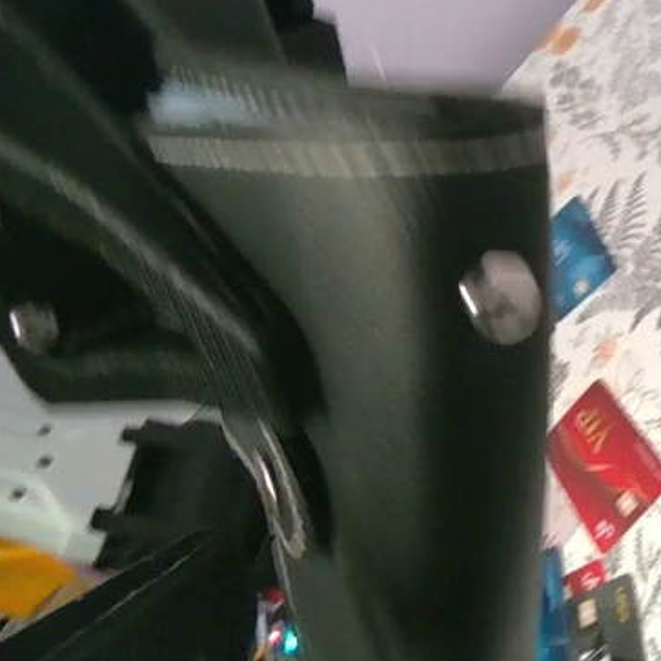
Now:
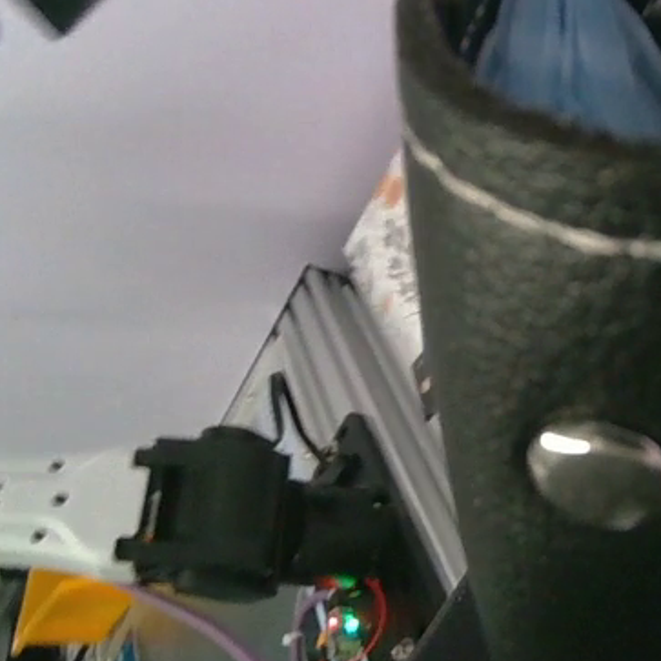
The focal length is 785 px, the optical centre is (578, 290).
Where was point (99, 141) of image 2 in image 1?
hidden
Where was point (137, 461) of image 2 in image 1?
[125, 437]
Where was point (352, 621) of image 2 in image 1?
[292, 639]
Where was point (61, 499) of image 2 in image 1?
[45, 462]
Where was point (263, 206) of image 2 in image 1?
hidden
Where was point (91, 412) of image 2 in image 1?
hidden
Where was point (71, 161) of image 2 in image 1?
hidden
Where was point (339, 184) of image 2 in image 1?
hidden
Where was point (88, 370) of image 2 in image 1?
hidden
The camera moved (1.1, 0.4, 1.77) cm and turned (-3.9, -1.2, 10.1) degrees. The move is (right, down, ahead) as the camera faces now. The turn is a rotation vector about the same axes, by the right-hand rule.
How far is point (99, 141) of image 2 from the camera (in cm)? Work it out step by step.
Same point in image 1: hidden, so can't triangulate
Depth by eye ≈ 59.4 cm
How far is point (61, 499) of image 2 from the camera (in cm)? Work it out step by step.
Same point in image 1: (45, 462)
Lens distortion: too large to triangulate
Depth by eye ≈ 38.9 cm
